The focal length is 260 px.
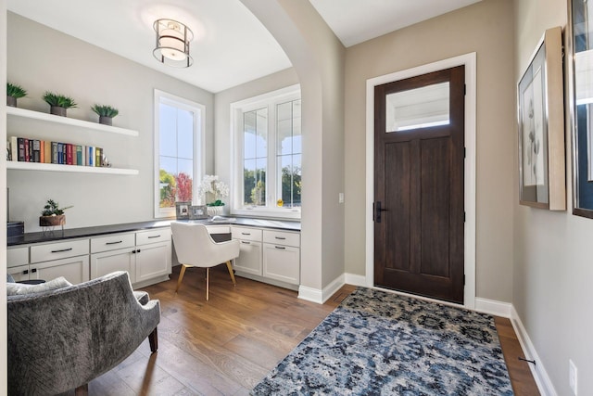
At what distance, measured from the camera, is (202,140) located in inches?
173

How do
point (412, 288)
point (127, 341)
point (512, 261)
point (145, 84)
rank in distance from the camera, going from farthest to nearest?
1. point (145, 84)
2. point (412, 288)
3. point (512, 261)
4. point (127, 341)

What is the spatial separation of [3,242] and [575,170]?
223cm

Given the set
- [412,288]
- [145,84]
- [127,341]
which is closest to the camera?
[127,341]

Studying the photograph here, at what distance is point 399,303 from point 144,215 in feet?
11.3

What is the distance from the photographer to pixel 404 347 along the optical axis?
1901mm

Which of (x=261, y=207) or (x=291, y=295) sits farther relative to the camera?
(x=261, y=207)

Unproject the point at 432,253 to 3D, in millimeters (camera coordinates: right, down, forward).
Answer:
(1425, 584, 2682)

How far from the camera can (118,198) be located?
10.9 ft

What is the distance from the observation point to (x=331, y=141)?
289 centimetres

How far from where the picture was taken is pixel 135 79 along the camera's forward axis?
3488 mm

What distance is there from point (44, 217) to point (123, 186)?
93 cm

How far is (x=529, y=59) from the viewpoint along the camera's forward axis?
1.73m

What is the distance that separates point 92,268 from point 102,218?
767 mm

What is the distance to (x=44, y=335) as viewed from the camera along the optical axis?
3.73 feet

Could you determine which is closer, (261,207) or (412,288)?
(412,288)

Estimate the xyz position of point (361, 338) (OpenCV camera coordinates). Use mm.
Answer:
(515, 1110, 2014)

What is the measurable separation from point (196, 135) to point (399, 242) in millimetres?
3592

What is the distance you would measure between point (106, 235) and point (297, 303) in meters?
2.18

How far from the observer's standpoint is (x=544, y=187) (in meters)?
1.40

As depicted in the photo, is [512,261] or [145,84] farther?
[145,84]

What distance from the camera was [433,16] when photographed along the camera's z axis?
104 inches

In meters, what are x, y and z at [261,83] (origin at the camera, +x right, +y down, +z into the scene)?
(-0.54, -1.80, 4.00)
